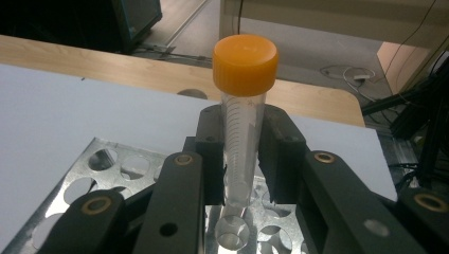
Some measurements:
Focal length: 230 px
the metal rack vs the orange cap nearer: the orange cap
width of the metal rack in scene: 0.6 in
